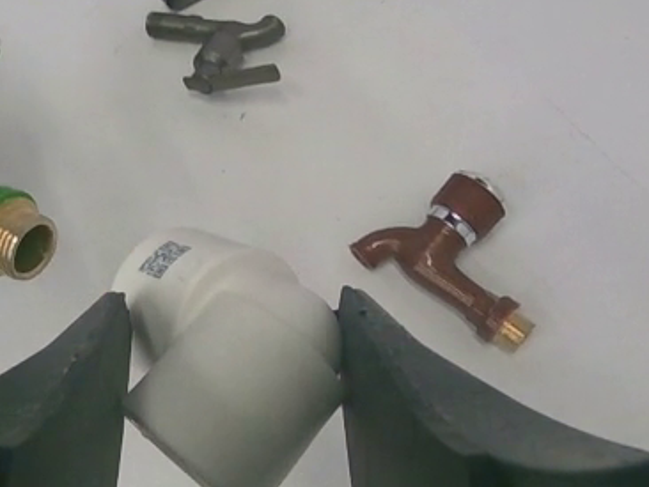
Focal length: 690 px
**For this image, determine the depth of the spot at 213,75. Use cm. Answer in JSON.**
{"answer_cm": 47}

**For this image, determine the depth of the spot at 144,54. Use cm. Answer in JSON.**
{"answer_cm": 52}

**For this image, determine the depth of the spot at 171,333. Use cm. Answer in JSON.**
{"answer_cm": 14}

**For this image, determine the depth of the spot at 577,199. Use cm. Answer in JSON.**
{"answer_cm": 43}

**For this image, determine the depth of the spot at 311,16. Use cm. Answer in JSON.**
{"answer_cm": 52}

**For this image, determine the depth of the spot at 38,236. Use cm. Answer in JSON.**
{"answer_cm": 19}

**Guess how far the spot at 116,153 is from the lens. Use cm. Answer in JSON.**
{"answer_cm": 48}

**Work out how far the spot at 577,199 is from the spot at 38,236. Use cm. Answer in JSON.**
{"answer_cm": 33}

